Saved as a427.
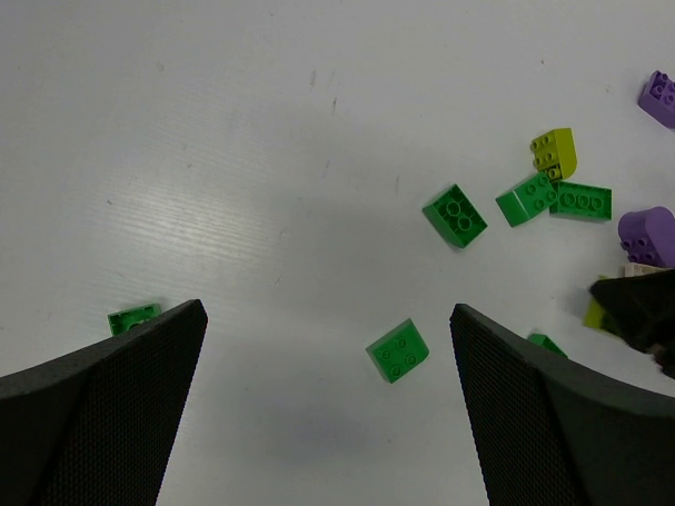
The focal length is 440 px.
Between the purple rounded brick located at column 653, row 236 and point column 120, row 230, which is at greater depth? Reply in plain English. That would be the purple rounded brick located at column 653, row 236.
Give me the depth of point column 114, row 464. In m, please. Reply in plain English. I'd estimate 0.094 meters.
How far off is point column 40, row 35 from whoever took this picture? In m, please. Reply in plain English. I'd estimate 0.327 meters.
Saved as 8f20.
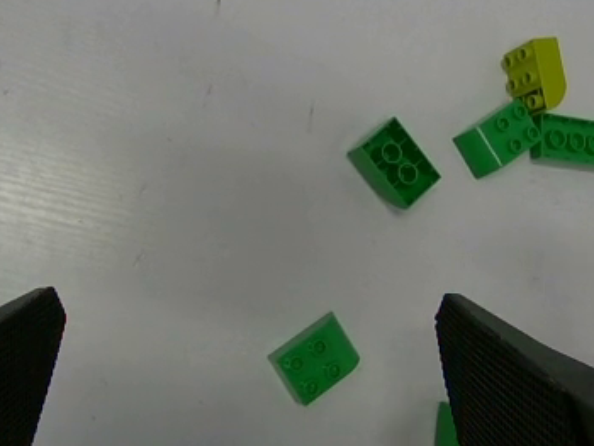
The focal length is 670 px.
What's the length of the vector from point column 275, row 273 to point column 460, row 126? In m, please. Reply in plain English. ~0.159 meters
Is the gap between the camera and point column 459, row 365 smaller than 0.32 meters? Yes
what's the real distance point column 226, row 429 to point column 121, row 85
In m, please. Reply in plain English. Estimated: 0.202 meters.
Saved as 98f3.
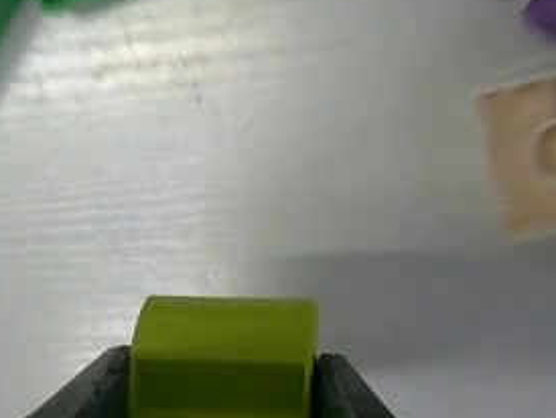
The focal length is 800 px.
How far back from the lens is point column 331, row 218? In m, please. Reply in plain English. That's 0.194 meters.
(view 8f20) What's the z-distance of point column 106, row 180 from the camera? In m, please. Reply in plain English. 0.361 meters or so.
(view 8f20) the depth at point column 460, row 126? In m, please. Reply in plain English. Approximately 0.438 meters.
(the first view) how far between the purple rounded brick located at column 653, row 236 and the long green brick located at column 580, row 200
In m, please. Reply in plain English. I get 0.077 meters.
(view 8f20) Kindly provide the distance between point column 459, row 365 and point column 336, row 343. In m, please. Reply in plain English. I'd say 0.248 meters.
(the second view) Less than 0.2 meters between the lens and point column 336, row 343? No
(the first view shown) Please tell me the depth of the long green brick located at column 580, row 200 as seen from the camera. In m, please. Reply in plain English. That's 0.413 meters.
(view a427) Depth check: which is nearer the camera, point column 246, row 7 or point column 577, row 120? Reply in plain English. Looks like point column 246, row 7.
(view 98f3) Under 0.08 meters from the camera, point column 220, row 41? No
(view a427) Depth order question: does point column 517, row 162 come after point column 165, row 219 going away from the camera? Yes
